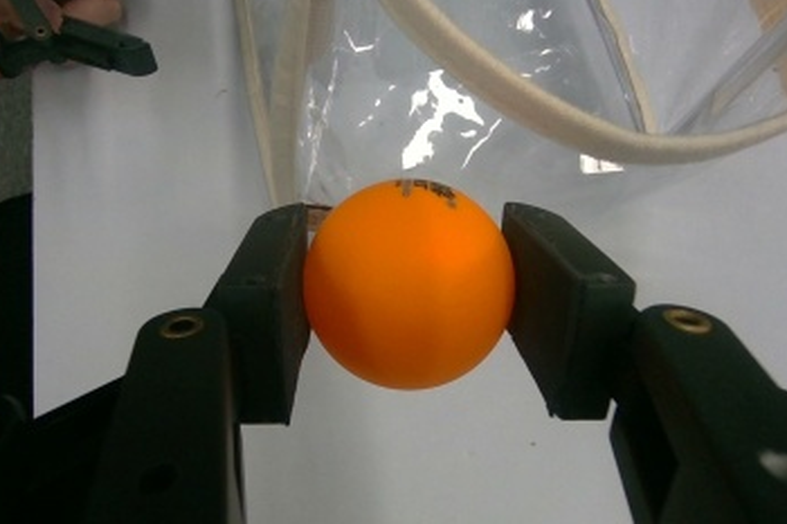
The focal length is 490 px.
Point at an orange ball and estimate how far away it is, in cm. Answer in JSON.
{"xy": [408, 266], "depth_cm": 8.9}
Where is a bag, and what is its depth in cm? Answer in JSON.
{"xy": [428, 111], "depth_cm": 31.7}
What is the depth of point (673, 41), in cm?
31.6
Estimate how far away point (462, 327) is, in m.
0.090
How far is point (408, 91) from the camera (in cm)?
32.1
